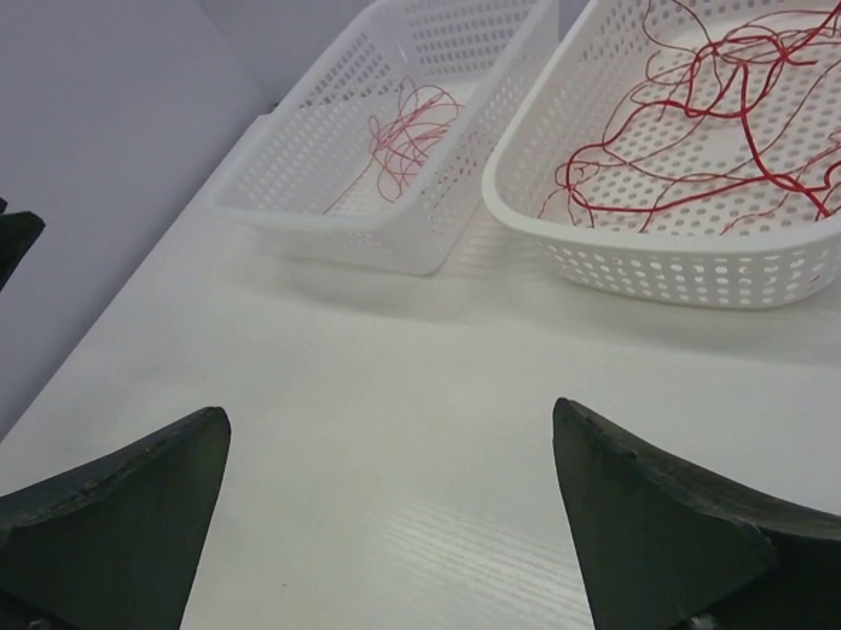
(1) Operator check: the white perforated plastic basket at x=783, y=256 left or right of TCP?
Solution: Should be right.
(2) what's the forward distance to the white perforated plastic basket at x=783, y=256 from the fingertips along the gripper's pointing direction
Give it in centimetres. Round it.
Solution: The white perforated plastic basket at x=783, y=256: 13 cm.
